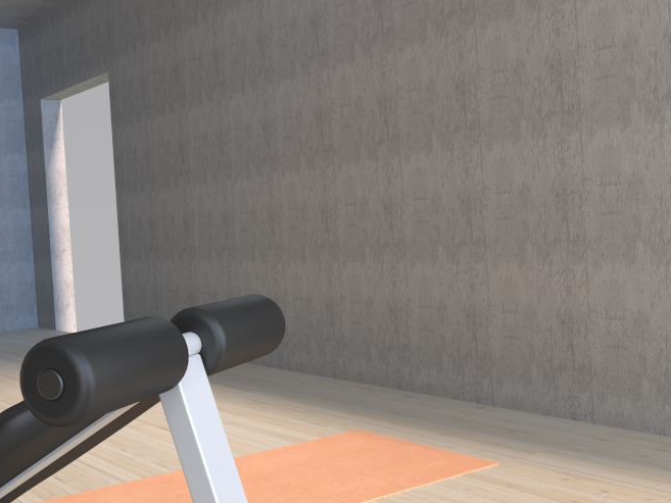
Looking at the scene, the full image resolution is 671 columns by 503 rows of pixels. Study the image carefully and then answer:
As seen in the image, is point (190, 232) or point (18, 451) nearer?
point (18, 451)

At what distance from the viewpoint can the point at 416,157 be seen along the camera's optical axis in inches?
166

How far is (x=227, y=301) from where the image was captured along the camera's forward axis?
1.10m

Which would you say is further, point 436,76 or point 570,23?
point 436,76

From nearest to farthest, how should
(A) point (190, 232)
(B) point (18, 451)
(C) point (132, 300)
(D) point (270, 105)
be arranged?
1. (B) point (18, 451)
2. (D) point (270, 105)
3. (A) point (190, 232)
4. (C) point (132, 300)

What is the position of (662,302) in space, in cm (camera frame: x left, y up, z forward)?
(-115, -18, 330)

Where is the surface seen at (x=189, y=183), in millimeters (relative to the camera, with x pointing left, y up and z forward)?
(957, 448, 5883)

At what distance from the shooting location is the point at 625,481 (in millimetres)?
2809

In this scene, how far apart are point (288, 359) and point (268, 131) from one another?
130 centimetres

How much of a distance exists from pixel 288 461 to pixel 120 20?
437 cm

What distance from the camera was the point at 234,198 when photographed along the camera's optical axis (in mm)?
5464

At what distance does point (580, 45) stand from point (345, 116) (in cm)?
140

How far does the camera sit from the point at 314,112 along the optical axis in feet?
15.7

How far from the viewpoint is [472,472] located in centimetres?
295

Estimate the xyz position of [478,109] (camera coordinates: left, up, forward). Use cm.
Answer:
(-60, 60, 391)

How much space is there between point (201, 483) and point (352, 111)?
3724 millimetres

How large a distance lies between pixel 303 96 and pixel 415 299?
1.32 m

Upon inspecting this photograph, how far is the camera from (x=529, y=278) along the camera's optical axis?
376 cm

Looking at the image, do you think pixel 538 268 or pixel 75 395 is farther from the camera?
pixel 538 268

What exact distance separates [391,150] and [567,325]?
1237 mm

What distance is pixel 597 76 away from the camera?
345cm

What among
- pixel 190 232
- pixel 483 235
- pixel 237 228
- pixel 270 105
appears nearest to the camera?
pixel 483 235

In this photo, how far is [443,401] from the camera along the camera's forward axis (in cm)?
410
